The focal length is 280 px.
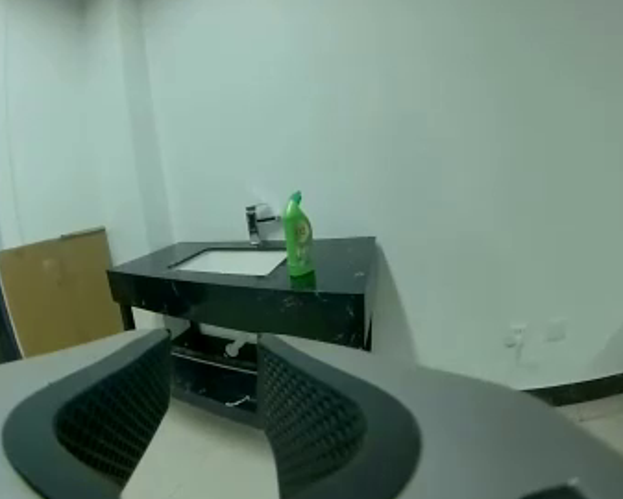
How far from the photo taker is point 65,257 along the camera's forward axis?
0.992 metres

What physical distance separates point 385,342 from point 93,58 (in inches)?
80.85

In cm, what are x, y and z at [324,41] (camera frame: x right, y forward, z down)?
(9.9, 93.0, -79.4)

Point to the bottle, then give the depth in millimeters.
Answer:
(296, 241), 772 millimeters

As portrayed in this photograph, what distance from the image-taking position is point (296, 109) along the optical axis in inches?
40.97

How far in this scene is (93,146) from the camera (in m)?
1.111

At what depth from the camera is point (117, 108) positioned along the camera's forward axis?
1.014 metres

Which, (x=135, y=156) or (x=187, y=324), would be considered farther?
(x=187, y=324)

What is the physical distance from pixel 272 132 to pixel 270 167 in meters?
0.149

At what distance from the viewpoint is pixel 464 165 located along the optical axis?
971 millimetres

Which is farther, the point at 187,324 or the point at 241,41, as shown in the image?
the point at 187,324

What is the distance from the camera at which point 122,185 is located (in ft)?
3.712

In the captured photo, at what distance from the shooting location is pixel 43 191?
87.2cm

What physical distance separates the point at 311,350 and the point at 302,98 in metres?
1.111

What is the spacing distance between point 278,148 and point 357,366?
1.121 metres

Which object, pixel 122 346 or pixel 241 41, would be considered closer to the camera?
pixel 122 346

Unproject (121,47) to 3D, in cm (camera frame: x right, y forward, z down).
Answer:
(-88.8, 92.1, -100.3)

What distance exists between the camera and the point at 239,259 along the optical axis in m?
1.048
